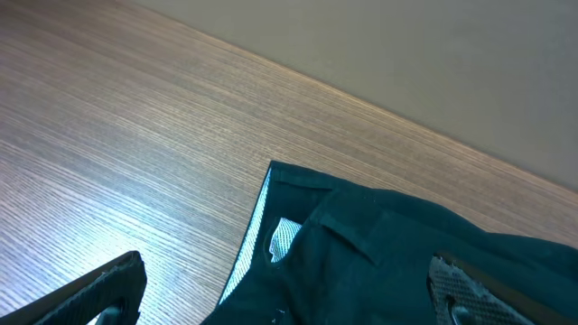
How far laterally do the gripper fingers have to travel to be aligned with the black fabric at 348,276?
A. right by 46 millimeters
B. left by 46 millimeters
A. right by 46 millimeters
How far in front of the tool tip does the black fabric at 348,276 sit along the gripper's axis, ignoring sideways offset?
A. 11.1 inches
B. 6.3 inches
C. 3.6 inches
C. 3.6 inches
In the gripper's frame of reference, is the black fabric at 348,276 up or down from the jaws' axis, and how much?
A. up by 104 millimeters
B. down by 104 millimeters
B. down by 104 millimeters
